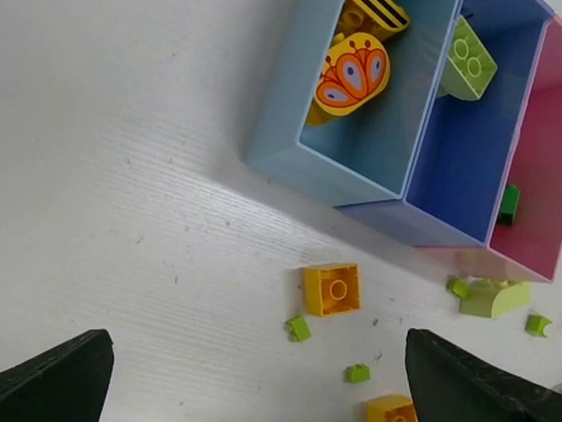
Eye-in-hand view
Given the yellow-orange lego at (x=334, y=284) and the light blue bin at (x=298, y=159), the farther one from the lens is the yellow-orange lego.
A gripper closing on the yellow-orange lego at (x=334, y=284) needs an opening of about 38 millimeters.
The yellow-orange lego at (x=334, y=284) lies at a distance from the light blue bin at (x=298, y=159) of about 100 millimeters.
